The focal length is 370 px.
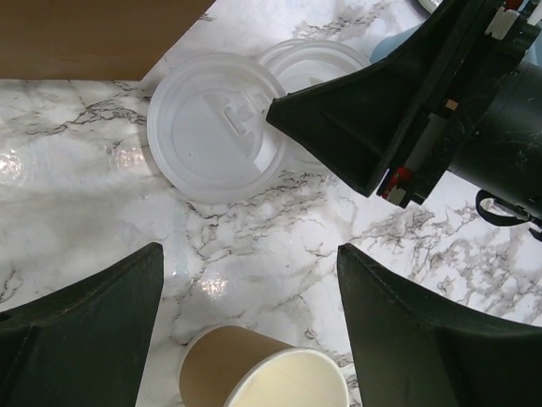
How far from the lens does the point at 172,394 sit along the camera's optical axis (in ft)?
0.822

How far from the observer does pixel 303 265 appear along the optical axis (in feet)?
1.022

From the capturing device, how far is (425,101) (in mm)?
158

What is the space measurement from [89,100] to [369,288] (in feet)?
0.654

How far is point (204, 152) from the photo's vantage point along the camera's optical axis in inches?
9.81

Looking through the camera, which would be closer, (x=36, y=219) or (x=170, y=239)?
(x=36, y=219)

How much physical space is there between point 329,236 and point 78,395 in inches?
10.42

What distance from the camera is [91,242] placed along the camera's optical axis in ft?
0.727

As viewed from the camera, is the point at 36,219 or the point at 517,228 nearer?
the point at 36,219

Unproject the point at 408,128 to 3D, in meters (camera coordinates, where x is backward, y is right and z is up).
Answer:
(-0.167, 0.063, 0.034)

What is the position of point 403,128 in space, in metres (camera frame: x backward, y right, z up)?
(-0.167, 0.060, 0.034)

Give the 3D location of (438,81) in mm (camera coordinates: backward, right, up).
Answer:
(-153, 70, 51)

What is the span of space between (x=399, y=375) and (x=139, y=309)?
0.081 metres

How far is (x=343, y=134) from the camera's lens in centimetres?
19.7

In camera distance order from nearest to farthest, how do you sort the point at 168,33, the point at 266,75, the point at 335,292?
the point at 168,33, the point at 266,75, the point at 335,292

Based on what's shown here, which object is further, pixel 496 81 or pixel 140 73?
pixel 140 73

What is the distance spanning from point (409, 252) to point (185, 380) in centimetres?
26.3

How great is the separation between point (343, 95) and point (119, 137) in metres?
0.140

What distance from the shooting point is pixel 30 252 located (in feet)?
0.670

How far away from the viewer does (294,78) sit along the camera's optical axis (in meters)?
0.262

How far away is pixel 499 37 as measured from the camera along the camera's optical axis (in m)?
0.131

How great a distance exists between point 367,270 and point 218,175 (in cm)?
16.2

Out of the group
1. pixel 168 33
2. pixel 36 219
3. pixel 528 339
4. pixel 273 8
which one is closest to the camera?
pixel 528 339
